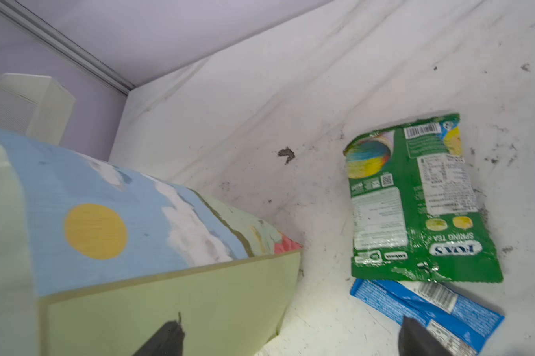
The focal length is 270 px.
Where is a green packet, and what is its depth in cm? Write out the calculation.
Location: (421, 233)
Opposite edges: (396, 125), (428, 280)
Span in pixels = √((428 − 396)² + (280 − 125)²) = 158 px
Physical span ≈ 16.2 cm
Depth = focal length × physical span ÷ span in pixels = 270 × 16.2 ÷ 158 = 27.7 cm
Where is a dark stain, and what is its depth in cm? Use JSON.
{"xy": [284, 152], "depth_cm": 41.7}
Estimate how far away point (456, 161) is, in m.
0.274
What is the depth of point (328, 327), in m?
0.304
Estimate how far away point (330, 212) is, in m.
0.350
